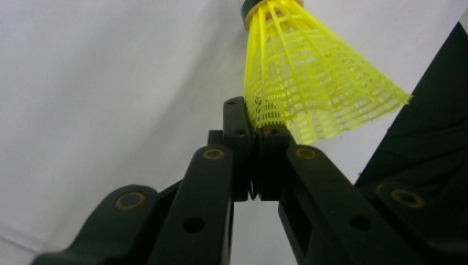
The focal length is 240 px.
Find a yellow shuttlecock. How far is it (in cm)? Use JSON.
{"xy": [317, 91], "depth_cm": 9.6}
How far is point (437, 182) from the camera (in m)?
0.223
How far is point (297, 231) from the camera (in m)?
0.076
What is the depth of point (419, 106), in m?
0.219
